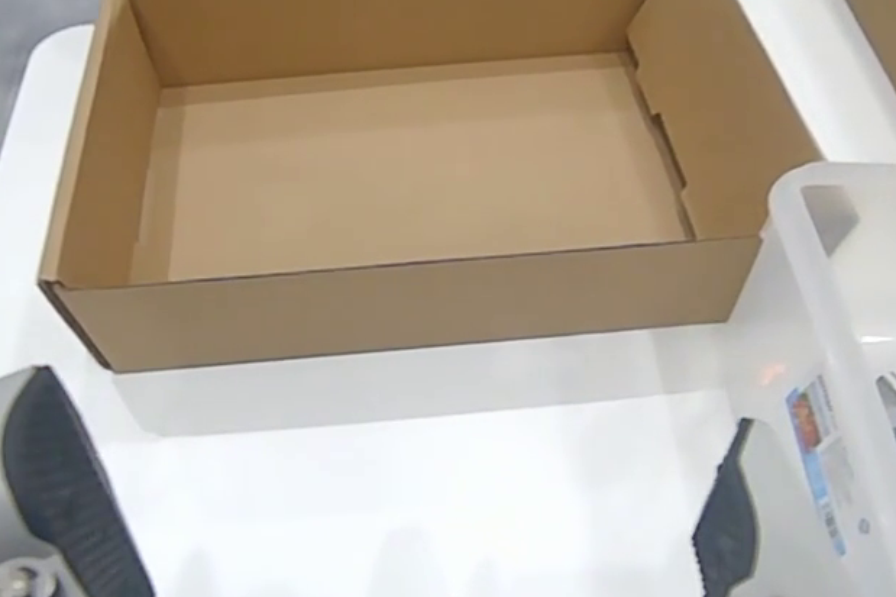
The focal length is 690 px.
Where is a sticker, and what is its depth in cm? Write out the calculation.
Location: (811, 407)
Opposite edges: (803, 387), (847, 531)
Size in the image = √((847 − 803)² + (531 − 387)²) = 151 px
Real size ≈ 5.1 cm
Depth = focal length × real size ÷ size in the image = 690 × 5.1 ÷ 151 = 23.3 cm
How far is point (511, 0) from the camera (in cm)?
38.8
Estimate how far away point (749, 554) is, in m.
0.096
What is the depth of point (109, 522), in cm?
11.1
